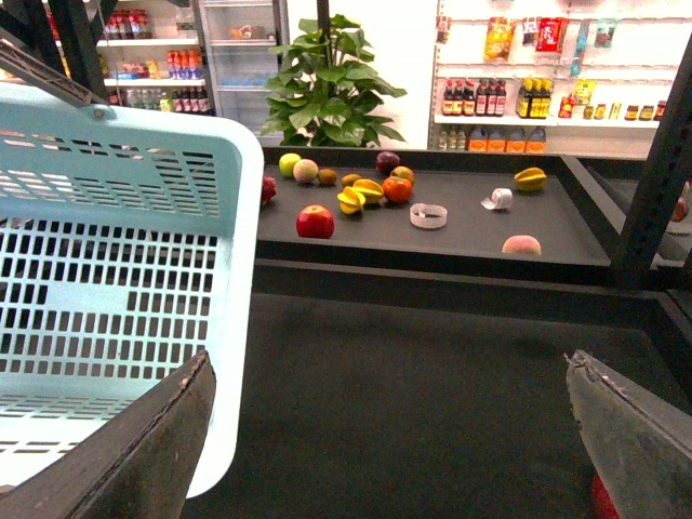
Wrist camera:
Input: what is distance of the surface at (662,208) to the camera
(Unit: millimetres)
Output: ~700 millimetres
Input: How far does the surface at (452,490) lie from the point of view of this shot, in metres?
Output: ~0.513 metres
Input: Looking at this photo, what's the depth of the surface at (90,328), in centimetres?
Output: ~48.4 centimetres
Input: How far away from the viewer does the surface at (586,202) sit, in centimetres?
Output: ~112.0 centimetres
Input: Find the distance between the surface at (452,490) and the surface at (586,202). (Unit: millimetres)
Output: ~899 millimetres
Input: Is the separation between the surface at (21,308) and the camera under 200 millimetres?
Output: no
